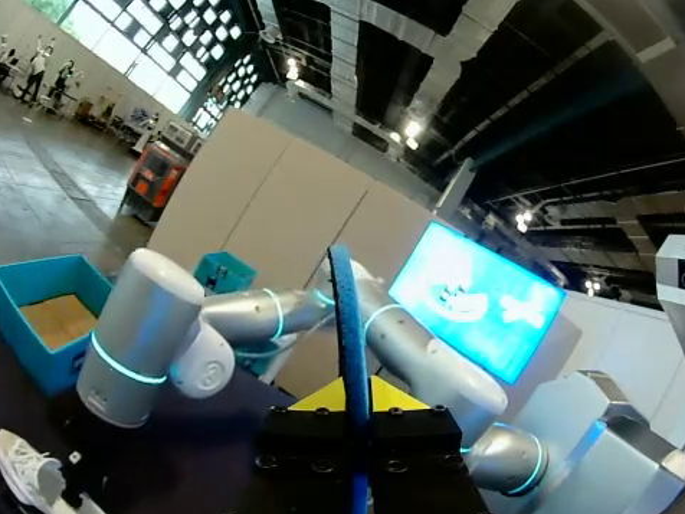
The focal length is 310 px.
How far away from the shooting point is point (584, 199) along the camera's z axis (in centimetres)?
433.9

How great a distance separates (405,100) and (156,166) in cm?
494.3

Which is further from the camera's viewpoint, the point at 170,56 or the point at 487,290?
the point at 170,56

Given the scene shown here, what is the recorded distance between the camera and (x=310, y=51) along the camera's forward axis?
5.93 meters

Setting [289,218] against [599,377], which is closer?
[599,377]

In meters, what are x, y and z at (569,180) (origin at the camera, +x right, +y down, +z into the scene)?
(4.092, -1.420, 4.289)

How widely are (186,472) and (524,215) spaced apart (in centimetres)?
732.4

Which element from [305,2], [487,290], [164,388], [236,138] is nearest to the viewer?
[164,388]

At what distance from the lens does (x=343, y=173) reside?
2.26m

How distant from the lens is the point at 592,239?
5.05 meters

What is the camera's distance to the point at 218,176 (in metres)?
2.42

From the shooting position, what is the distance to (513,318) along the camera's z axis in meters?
1.57

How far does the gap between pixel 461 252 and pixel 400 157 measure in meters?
5.81

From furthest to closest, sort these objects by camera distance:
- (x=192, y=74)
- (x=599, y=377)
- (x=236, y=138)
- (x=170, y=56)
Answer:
(x=192, y=74), (x=170, y=56), (x=236, y=138), (x=599, y=377)

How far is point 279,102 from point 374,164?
3190 mm

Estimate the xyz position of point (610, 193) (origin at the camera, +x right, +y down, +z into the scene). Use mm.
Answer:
(4614, -1133, 3656)

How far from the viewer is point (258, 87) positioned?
747.9cm

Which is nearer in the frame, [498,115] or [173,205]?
[173,205]

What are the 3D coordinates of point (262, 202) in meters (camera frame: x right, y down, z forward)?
(-0.638, -0.434, 2.342)

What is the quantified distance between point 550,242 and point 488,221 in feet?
5.53

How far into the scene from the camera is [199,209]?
2428 millimetres

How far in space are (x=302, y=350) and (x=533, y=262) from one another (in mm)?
6928

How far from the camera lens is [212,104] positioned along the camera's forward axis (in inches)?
274.94
